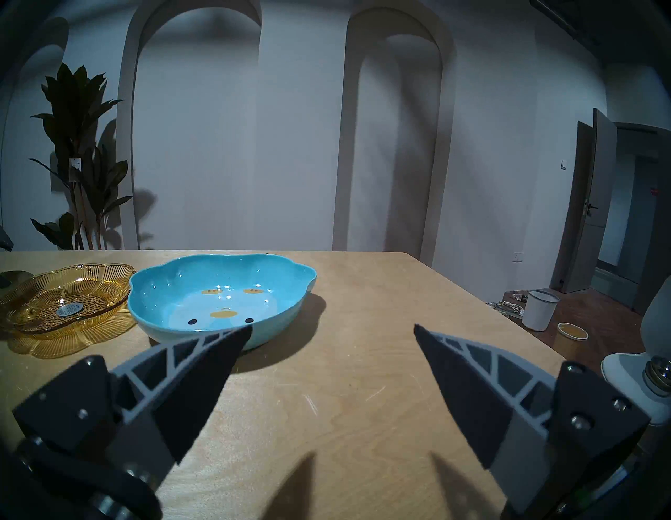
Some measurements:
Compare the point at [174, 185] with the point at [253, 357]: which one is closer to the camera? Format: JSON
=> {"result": "point at [253, 357]"}
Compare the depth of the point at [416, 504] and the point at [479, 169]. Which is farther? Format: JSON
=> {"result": "point at [479, 169]"}
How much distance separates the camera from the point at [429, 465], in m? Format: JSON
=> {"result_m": 0.15}
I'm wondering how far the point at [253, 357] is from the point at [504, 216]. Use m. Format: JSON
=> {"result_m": 2.31}
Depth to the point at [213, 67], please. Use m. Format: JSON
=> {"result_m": 1.38}
